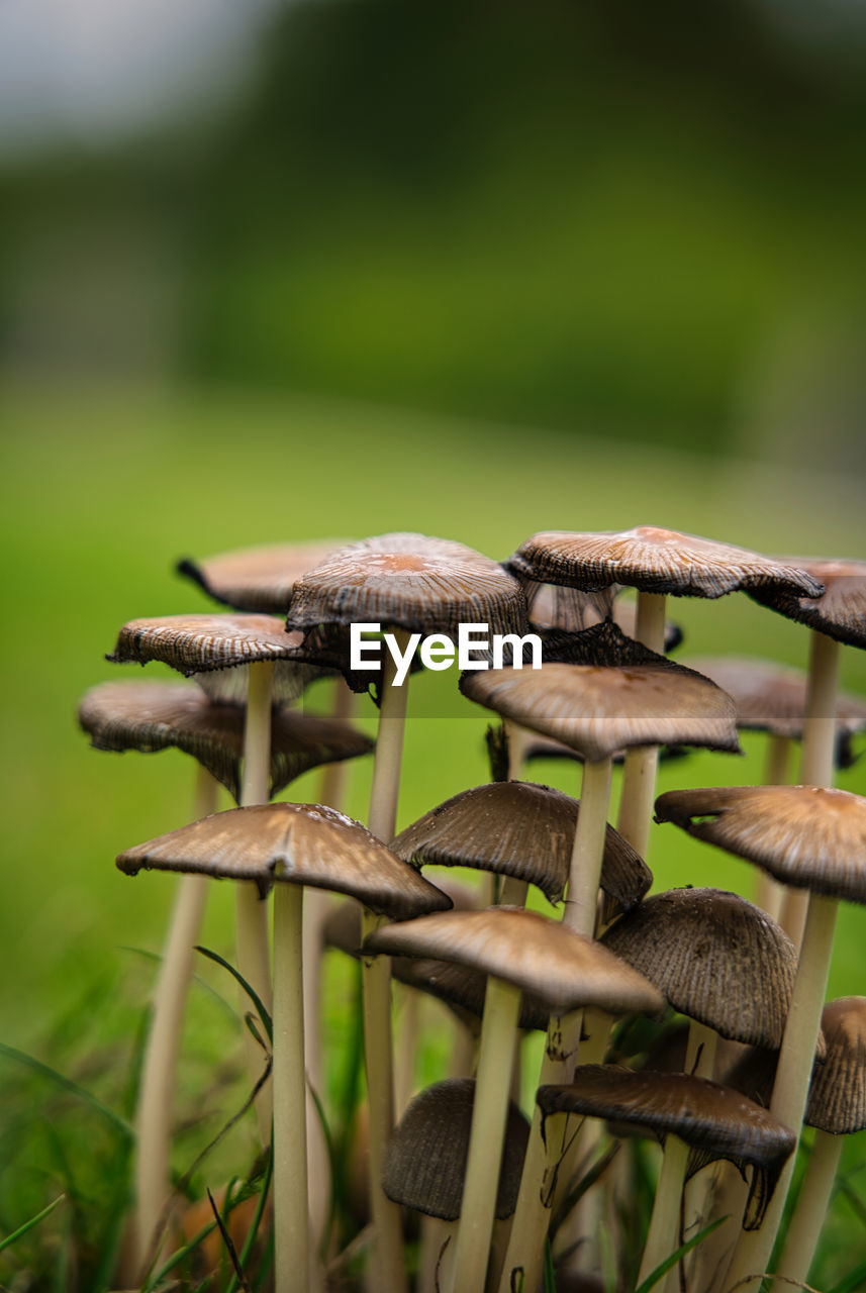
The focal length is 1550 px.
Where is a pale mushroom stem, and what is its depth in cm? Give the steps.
Location: (167, 1042)
Edge pixels: (139, 1264), (206, 771)
Size in the image = sqrt((206 - 139)^2 + (1264 - 771)^2) = 498 px
True size: about 7.2 cm
Distance = focal length * true size / size in the image = 1550 * 7.2 / 498 = 22.4 cm
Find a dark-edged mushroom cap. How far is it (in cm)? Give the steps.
Location: (291, 855)
Edge pixels: (125, 850), (449, 899)
Size in the image = sqrt((449 - 125)^2 + (899 - 850)^2) = 328 px
True size: about 3.6 cm
Distance = focal length * true size / size in the image = 1550 * 3.6 / 328 = 17.0 cm
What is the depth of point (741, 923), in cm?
18.5
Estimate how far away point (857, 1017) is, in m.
0.195
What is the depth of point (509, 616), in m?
0.182
